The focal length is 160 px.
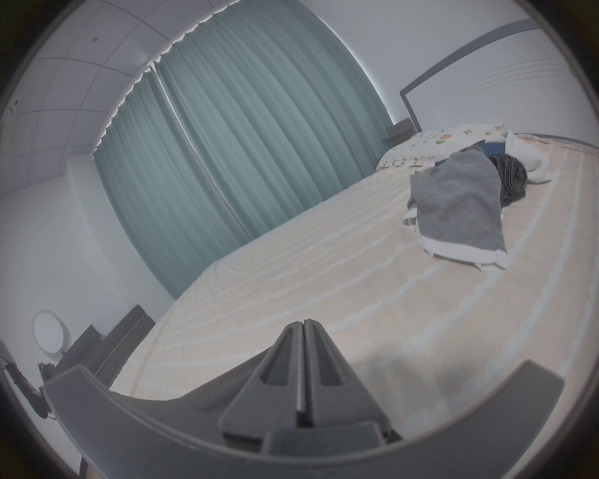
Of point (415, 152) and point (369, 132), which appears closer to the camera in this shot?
point (415, 152)

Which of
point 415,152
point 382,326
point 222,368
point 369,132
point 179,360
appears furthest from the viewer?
point 369,132

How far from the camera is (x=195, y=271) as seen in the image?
5.732ft

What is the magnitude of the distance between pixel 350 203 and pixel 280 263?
0.420m

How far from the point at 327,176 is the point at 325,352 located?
144.2 cm

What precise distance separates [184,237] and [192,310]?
1.331m

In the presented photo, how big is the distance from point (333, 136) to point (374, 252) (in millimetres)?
1292

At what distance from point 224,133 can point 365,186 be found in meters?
1.273

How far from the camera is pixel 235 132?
1203mm

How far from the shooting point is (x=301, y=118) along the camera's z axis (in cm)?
116.8

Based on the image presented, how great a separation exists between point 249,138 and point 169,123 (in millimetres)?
929

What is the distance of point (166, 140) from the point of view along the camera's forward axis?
46.56 inches

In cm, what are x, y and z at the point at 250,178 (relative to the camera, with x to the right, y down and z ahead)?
(-43.6, -54.1, 135.9)

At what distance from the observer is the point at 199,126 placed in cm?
115.8

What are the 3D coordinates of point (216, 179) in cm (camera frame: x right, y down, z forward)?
(-77.8, -55.8, 135.9)

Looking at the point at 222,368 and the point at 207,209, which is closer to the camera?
the point at 222,368

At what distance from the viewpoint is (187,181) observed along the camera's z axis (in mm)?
1361

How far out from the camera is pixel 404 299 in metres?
0.192

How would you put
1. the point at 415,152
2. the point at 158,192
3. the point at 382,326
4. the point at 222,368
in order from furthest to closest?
the point at 158,192 → the point at 415,152 → the point at 222,368 → the point at 382,326

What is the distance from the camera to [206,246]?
5.303 ft

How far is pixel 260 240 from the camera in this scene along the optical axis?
1087 mm

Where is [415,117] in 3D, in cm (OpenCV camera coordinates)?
(85.0, -89.3, 84.7)

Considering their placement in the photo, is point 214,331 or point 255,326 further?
point 214,331
